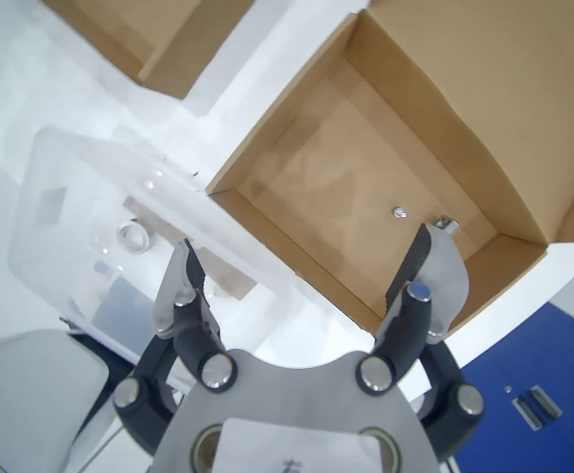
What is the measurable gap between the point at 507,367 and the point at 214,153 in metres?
1.71

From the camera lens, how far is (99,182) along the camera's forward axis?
0.28 m

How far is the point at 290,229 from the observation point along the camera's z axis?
0.28m

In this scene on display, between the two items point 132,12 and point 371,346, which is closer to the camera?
point 132,12

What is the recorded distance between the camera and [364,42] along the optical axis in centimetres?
19.8

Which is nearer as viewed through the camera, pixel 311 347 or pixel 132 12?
pixel 132 12

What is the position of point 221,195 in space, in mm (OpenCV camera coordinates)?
(-82, -34, 233)

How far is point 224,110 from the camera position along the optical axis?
0.836 ft

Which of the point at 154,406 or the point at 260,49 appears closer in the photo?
the point at 154,406

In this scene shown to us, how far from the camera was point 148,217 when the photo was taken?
29.5cm

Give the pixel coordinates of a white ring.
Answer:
(132,237)

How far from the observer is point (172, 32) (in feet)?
0.57

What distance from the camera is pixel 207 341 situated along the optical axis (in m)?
0.07

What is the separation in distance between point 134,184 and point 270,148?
149 millimetres

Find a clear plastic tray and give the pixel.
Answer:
(80, 148)

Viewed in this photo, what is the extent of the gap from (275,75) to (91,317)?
370 millimetres

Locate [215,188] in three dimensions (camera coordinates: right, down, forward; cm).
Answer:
(-8.2, -3.8, 21.4)

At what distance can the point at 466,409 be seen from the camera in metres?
0.06

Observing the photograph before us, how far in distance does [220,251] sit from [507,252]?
33.8 centimetres
